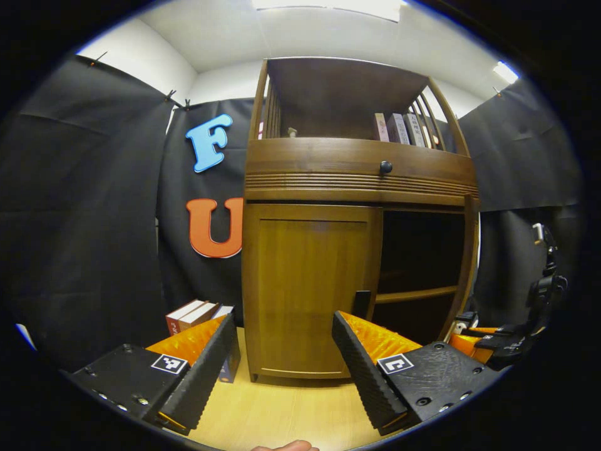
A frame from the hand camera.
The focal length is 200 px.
The shelf near [419, 293] is at a depth of three hundred sixty-five millimetres.
In this image, the depth of the knob near [385, 167] is roughly three hundred forty-eight millimetres.
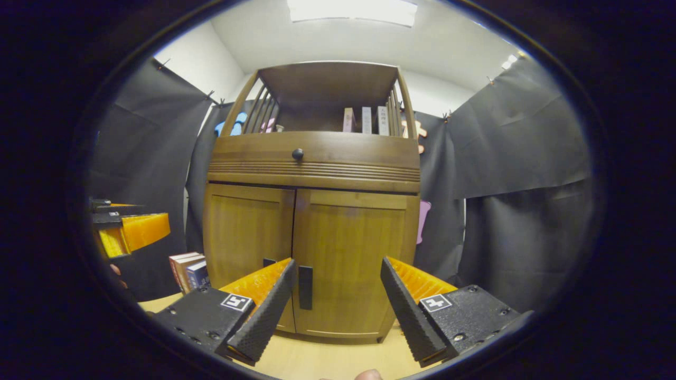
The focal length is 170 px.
Pixel [265, 291] is at a depth of eighty-five millimetres.
In this image, the depth of pixel [273, 285] is roughly ninety-five millimetres.
